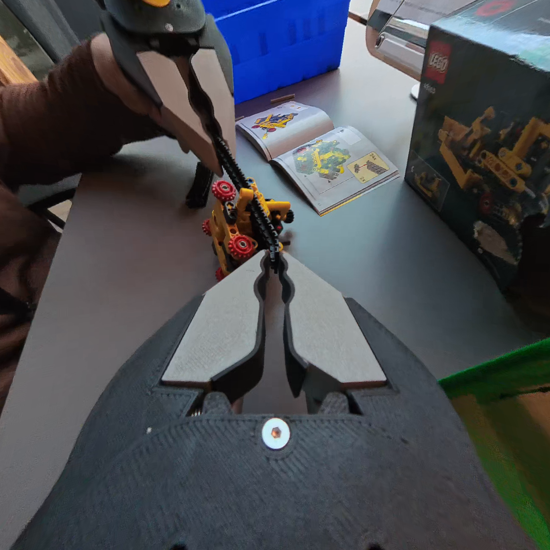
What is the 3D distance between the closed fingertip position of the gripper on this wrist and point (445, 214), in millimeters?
161

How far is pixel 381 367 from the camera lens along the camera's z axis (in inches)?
2.68

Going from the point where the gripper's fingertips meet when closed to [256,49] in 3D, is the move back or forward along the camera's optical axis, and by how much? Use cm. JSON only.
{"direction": "forward", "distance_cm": 18.8}

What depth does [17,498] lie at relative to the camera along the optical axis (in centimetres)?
14.9

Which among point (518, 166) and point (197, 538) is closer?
point (197, 538)

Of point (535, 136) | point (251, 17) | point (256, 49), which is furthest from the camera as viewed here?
point (256, 49)

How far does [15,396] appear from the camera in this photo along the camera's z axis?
185mm

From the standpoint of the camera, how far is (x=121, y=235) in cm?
26.8

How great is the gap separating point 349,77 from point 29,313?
0.555 m

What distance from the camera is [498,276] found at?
16.8cm

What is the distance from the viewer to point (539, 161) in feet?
0.374

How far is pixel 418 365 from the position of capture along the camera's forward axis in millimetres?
69

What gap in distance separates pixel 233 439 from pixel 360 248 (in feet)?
0.625

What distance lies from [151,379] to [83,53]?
0.338 metres

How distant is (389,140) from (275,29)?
238mm

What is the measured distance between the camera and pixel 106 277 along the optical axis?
0.237 metres

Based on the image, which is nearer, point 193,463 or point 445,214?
point 193,463

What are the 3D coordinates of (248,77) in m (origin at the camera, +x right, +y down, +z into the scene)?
(-0.042, -0.315, 0.368)

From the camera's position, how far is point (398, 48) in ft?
0.774

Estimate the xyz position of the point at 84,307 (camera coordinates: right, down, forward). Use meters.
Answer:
(-0.183, 0.031, 0.221)

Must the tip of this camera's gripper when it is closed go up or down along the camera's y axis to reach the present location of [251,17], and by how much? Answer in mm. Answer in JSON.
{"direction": "up", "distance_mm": 332}

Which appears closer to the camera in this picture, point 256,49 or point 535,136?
point 535,136

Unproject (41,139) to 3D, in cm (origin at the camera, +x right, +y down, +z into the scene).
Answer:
(-30.1, -17.5, 29.8)

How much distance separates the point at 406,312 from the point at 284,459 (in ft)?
0.522

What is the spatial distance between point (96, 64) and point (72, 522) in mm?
343

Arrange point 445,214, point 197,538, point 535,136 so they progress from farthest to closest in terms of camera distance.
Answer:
1. point 445,214
2. point 535,136
3. point 197,538

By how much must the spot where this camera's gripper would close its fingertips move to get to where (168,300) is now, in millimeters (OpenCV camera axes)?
(-97, 37, 58)
